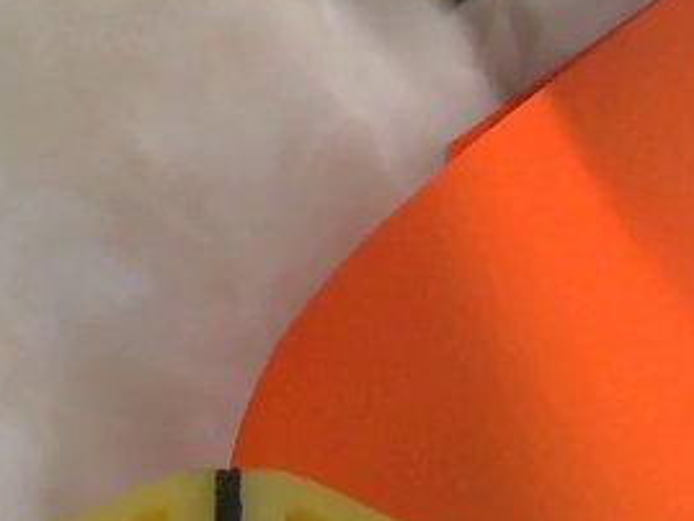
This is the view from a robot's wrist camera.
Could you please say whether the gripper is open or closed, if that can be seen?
I can't tell for certain, because only the top of a yellow part with a black stripe is visible at the bottom edge.
Calculate the distance from the spot located at (690, 367) to the point at (388, 478). No need to be exact. Reply in plain English.
The actual distance between the spot located at (690, 367) and the point at (388, 478) is close to 6 centimeters.
What distance separates the point at (274, 282) from the camera? No need to be exact. Reply in plain English.
The point at (274, 282) appears at a camera distance of 15 centimeters.
If you measured from the camera, would the spot located at (690, 367) or the point at (388, 478) be closer? Reply in plain English.
Between the spot located at (690, 367) and the point at (388, 478), the one more in the foreground is the point at (388, 478).
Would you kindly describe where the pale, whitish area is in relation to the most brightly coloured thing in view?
The pale, whitish area is to the left of the large orange object.
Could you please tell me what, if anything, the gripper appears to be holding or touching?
Possibly a smooth orange sheet-like object
